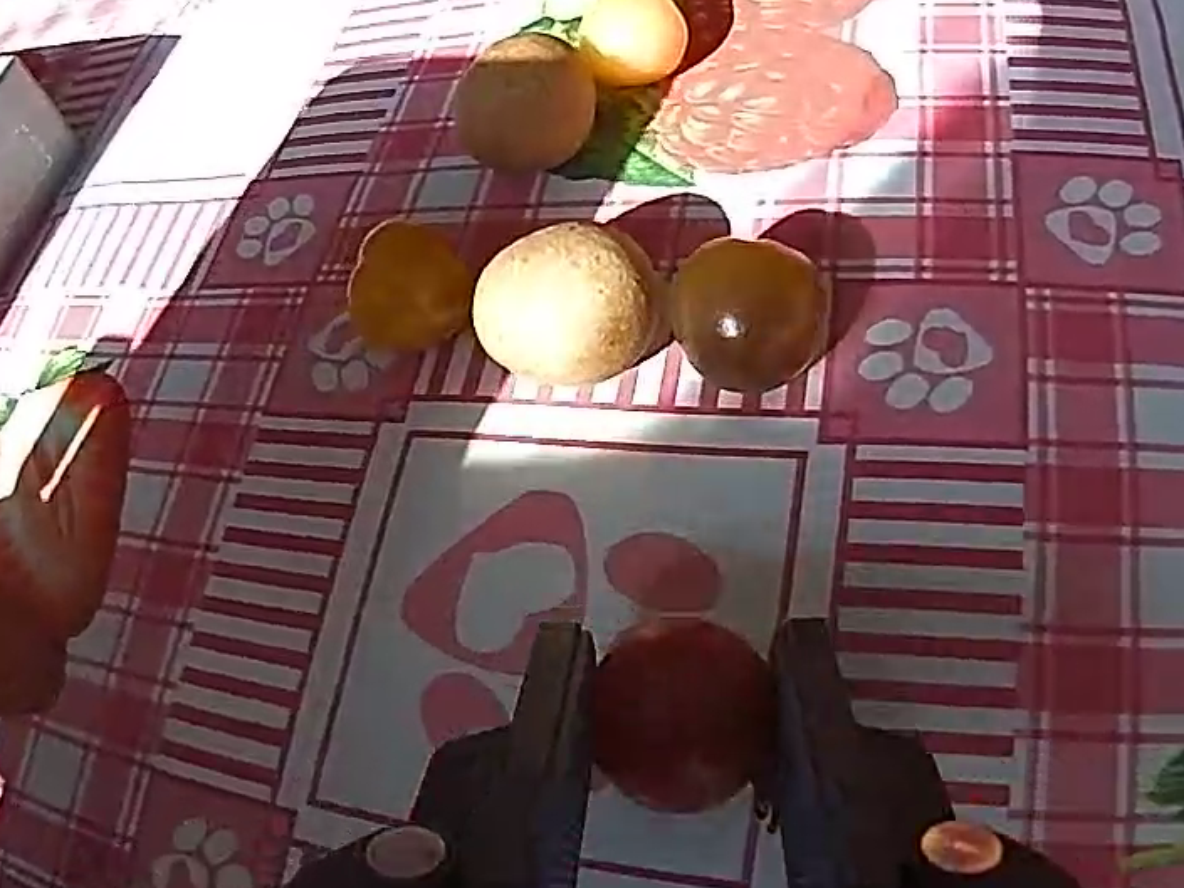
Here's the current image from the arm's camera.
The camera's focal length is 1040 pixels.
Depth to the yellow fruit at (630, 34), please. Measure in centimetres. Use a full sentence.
In camera coordinates, the yellow fruit at (630, 34) has a depth of 18.0 cm.
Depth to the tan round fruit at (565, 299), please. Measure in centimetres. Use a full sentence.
In camera coordinates, the tan round fruit at (565, 299) has a depth of 14.3 cm.
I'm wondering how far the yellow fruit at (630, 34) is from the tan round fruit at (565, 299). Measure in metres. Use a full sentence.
Taking depth into account, the tan round fruit at (565, 299) and the yellow fruit at (630, 34) are 0.064 m apart.
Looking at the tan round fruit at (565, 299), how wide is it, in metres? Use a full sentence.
The width of the tan round fruit at (565, 299) is 0.027 m.
